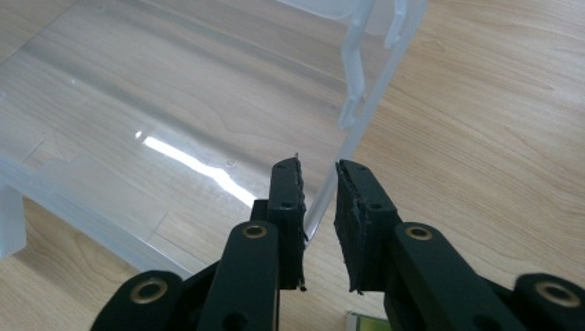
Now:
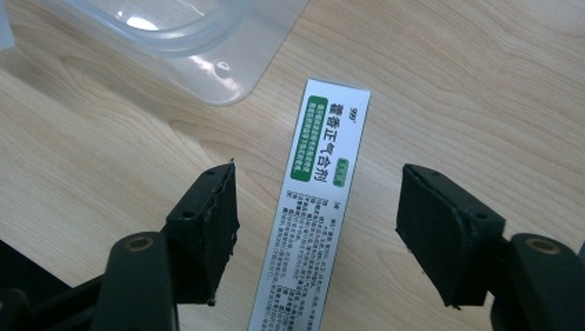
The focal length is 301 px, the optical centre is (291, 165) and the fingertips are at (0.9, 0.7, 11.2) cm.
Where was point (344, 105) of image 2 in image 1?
out of view
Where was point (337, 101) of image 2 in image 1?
out of view
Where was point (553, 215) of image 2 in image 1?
out of view
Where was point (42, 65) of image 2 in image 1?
[51, 243]
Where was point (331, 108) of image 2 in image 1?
out of view
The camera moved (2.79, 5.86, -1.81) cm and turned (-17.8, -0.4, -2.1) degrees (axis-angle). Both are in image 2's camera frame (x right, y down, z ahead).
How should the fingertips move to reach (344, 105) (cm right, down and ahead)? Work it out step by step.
Match in image 1: out of view, so can't triangulate
Depth by eye ≈ 12.4 cm
Right of the camera = (x - centre x) · depth / focal length = (344 - 291) · 12.4 / 301 = 2.2 cm
Down from the camera = (y - centre y) · depth / focal length = (105 - 165) · 12.4 / 301 = -2.5 cm
Offset = (right, down, depth) - fingertips = (2.2, -2.5, 12.4) - (0.9, 0.7, 11.2) = (1.3, -3.2, 1.2) cm
Is that point where the fingertips would close? no
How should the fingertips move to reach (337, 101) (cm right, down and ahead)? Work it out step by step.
Match in image 1: out of view, so can't triangulate
Depth by eye ≈ 12.4 cm
Right of the camera = (x - centre x) · depth / focal length = (337 - 291) · 12.4 / 301 = 1.9 cm
Down from the camera = (y - centre y) · depth / focal length = (101 - 165) · 12.4 / 301 = -2.6 cm
Offset = (right, down, depth) - fingertips = (1.9, -2.6, 12.4) - (0.9, 0.7, 11.2) = (1.0, -3.3, 1.2) cm
Is that point where the fingertips would close? no
